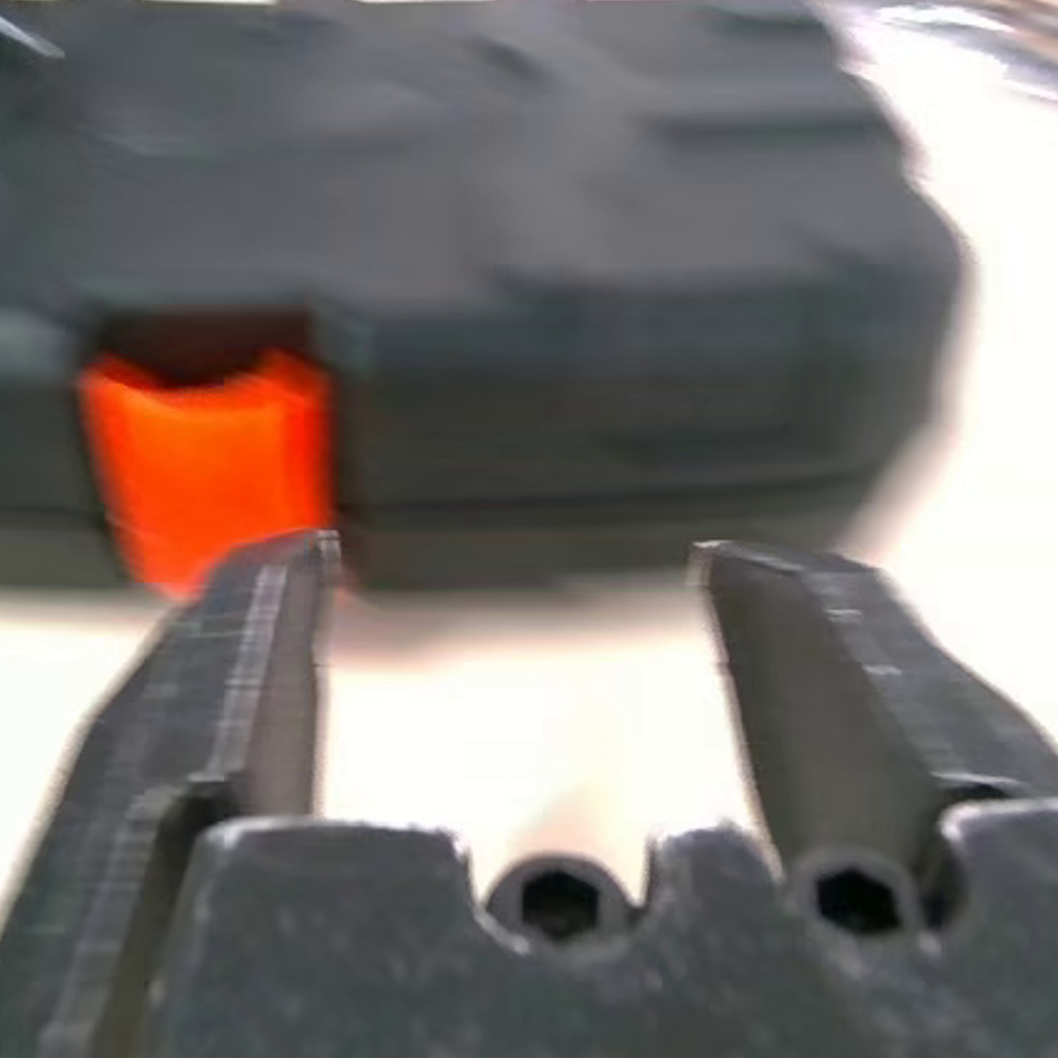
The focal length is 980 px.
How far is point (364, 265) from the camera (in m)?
0.138
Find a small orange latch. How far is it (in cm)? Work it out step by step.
Pixel: (210, 469)
Endpoints: (101, 476), (327, 469)
Size in pixels = sqrt((327 - 101)^2 + (476 - 469)^2) = 226 px
True size ≈ 3.3 cm
Distance = focal length * true size / size in pixels = 980 * 3.3 / 226 = 14.3 cm
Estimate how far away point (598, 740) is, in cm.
14.9
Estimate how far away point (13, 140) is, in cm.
16.4
